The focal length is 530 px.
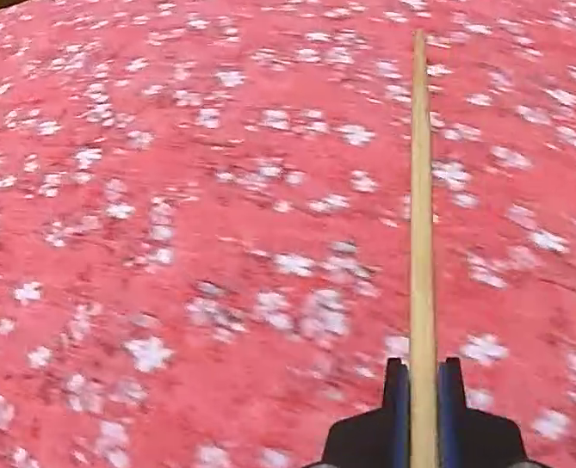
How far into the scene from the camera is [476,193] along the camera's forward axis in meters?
0.163

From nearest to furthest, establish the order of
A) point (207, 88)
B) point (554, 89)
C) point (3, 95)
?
point (554, 89), point (207, 88), point (3, 95)

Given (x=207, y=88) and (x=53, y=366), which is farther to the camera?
(x=207, y=88)

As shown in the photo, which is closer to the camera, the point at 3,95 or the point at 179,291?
the point at 179,291

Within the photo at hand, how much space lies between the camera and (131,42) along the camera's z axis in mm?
262

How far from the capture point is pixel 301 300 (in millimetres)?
146

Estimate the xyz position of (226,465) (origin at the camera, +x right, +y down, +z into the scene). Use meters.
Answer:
(-0.017, 0.054, 0.118)

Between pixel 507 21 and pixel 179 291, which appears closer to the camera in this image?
pixel 179 291

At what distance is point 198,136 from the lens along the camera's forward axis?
20.1 centimetres

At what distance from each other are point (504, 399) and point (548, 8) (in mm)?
225

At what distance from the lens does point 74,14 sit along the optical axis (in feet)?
1.003

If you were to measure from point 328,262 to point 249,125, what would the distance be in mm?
75

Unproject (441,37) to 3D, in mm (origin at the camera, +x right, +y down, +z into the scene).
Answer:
(68, -93, 229)

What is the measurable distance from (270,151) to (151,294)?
67mm

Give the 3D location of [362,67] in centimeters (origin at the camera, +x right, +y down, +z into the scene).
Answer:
(3.0, -7.1, 21.8)

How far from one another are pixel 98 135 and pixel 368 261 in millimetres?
131

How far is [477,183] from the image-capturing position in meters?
0.166

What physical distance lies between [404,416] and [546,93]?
0.162m

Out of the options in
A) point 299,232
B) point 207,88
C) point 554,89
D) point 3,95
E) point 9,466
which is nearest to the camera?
point 9,466

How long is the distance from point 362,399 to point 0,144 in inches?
7.97

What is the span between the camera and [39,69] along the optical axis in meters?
0.265

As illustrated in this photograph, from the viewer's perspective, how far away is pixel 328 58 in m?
0.225

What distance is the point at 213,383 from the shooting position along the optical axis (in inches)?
5.24
